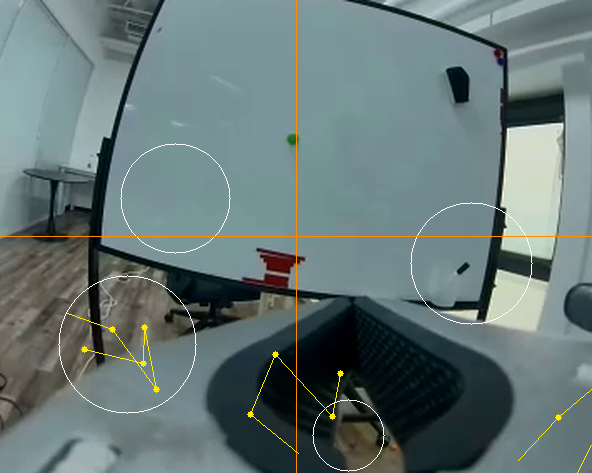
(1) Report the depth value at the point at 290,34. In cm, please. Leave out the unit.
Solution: 55.4
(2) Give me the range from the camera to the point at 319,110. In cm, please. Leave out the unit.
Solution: 59.6
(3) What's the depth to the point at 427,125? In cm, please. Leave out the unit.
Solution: 58.9
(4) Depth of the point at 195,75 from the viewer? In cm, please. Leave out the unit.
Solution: 59.0
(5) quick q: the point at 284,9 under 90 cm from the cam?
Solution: yes
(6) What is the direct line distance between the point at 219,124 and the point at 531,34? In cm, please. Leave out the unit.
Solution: 121.4
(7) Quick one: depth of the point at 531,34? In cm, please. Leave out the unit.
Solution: 49.8
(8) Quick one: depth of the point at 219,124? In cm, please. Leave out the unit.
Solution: 61.5
